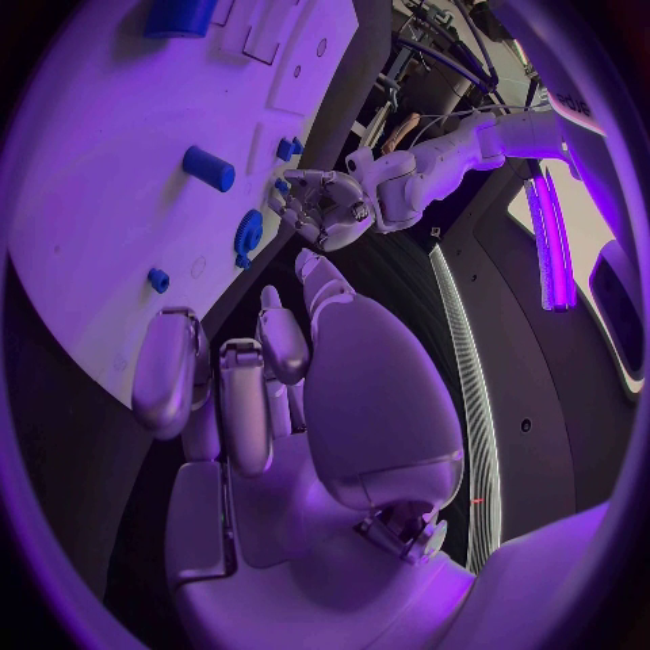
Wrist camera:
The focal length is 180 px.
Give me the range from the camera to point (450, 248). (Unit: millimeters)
2406 mm
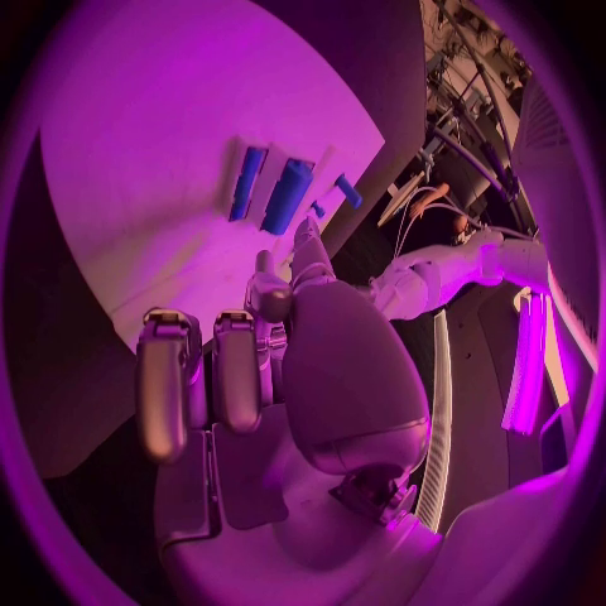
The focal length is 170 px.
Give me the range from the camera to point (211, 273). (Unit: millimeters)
181 mm
